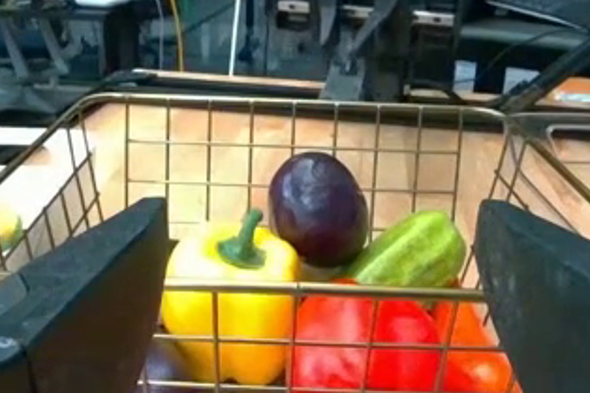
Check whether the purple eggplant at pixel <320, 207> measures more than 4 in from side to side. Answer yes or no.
No.
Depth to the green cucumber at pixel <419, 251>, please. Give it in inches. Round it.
About 14 in.
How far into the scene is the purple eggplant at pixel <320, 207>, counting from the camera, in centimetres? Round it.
About 34 cm.
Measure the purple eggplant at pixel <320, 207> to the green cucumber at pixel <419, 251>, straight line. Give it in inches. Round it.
About 3 in.
